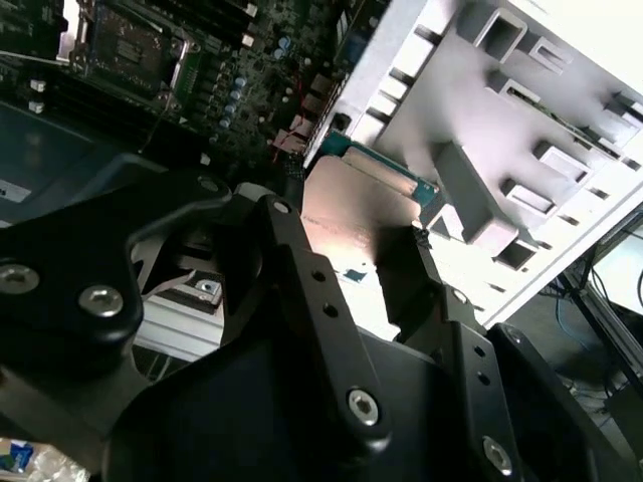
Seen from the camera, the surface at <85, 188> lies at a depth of 323 millimetres.
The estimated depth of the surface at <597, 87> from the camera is 354 millimetres.
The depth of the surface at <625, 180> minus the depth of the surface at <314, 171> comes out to 281 millimetres.
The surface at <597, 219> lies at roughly 446 millimetres from the camera.
